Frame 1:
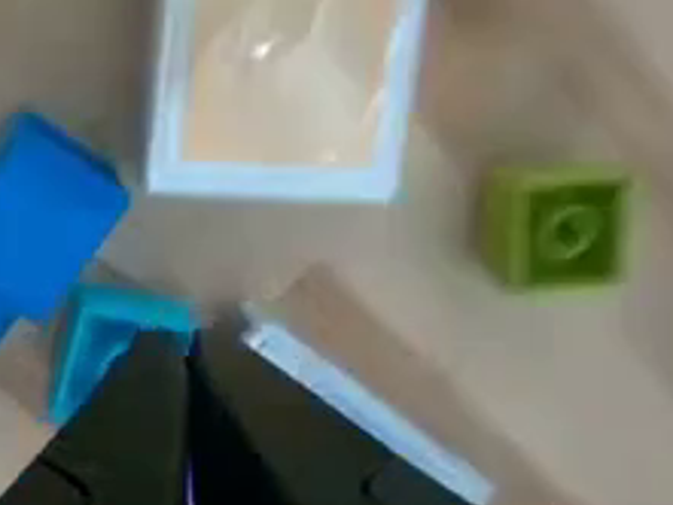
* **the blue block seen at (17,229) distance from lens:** 0.218 m
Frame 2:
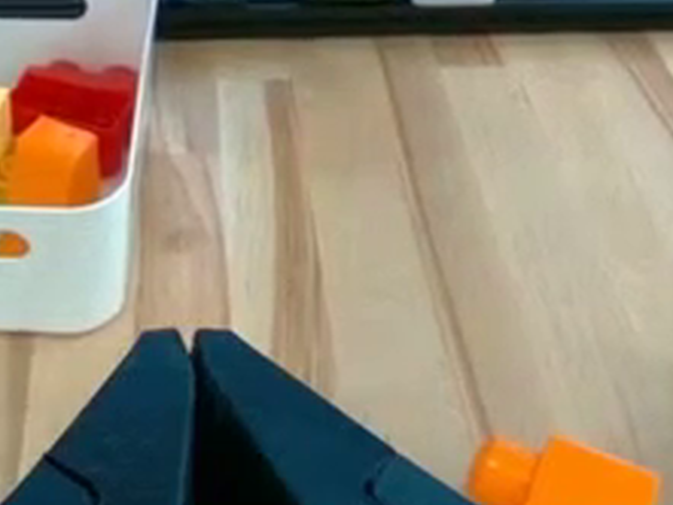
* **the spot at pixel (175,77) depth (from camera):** 0.580 m
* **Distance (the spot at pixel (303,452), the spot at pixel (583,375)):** 0.386 m
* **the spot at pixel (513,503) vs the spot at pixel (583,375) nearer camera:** The spot at pixel (513,503)
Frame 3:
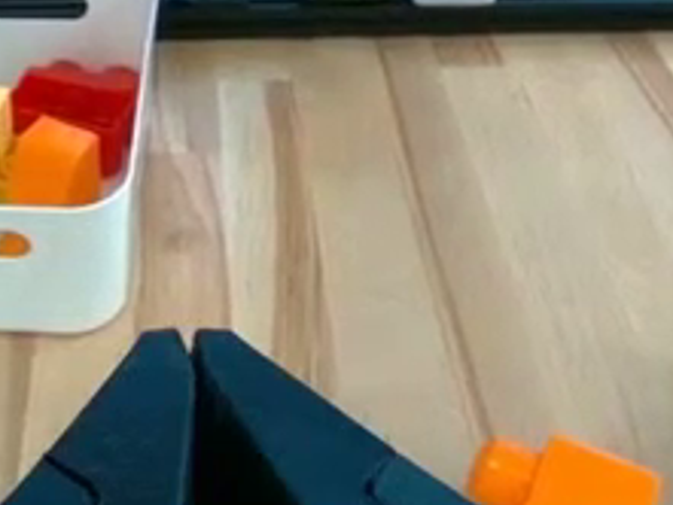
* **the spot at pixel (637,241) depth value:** 0.513 m
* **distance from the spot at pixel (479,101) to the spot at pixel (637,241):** 0.124 m
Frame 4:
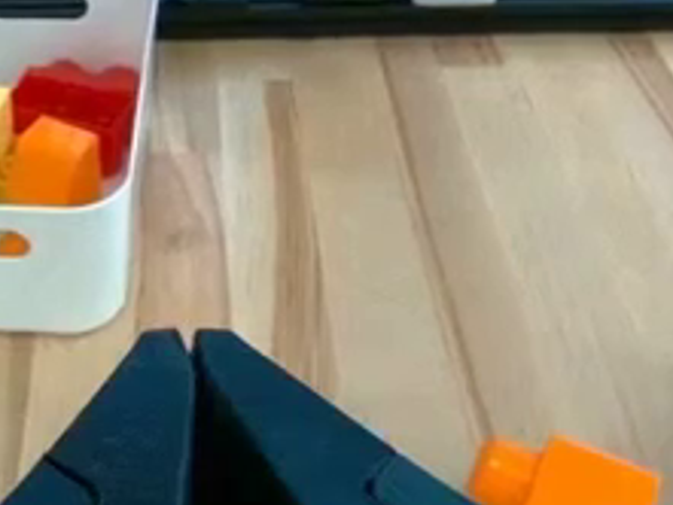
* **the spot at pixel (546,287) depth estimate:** 0.484 m
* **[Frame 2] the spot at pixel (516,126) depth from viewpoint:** 0.573 m
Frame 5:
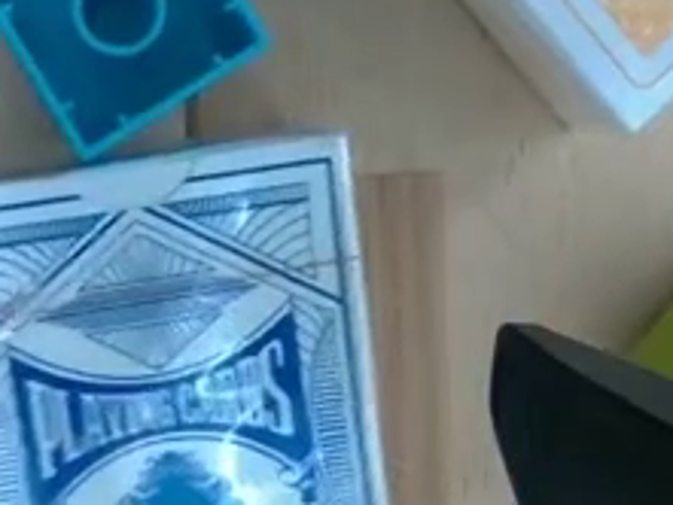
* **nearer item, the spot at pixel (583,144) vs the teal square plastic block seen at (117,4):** The teal square plastic block seen at (117,4)
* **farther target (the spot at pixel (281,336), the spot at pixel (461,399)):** The spot at pixel (461,399)
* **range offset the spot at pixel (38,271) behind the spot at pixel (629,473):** 0.044 m
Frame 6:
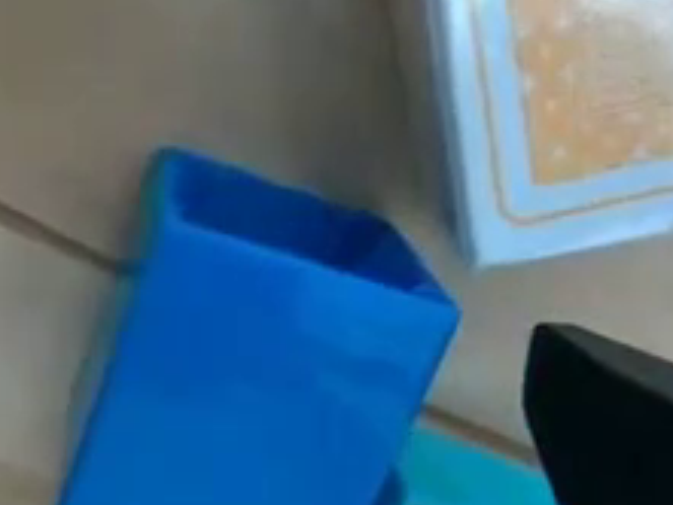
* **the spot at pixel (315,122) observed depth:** 0.125 m
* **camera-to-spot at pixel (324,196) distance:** 0.128 m
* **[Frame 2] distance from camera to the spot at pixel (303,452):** 0.078 m
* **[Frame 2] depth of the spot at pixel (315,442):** 0.080 m
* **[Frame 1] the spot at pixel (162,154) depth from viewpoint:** 0.239 m
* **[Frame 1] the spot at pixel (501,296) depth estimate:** 0.307 m
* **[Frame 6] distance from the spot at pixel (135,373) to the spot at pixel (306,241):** 0.034 m
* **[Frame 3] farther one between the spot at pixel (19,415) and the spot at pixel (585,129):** The spot at pixel (585,129)
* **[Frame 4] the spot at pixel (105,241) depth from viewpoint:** 0.392 m
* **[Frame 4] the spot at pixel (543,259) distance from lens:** 0.497 m
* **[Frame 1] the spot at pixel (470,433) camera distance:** 0.318 m
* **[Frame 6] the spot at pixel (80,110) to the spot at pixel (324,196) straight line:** 0.033 m
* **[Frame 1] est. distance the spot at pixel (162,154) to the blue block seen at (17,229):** 0.041 m
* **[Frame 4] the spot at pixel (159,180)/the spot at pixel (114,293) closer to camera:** The spot at pixel (114,293)
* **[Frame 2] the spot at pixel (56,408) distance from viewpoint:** 0.400 m
